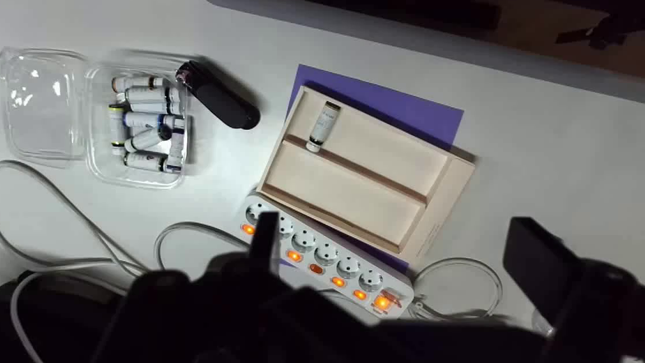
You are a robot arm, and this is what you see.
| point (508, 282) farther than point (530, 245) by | 566 mm |
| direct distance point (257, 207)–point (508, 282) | 434 mm |
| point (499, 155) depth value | 654 mm |
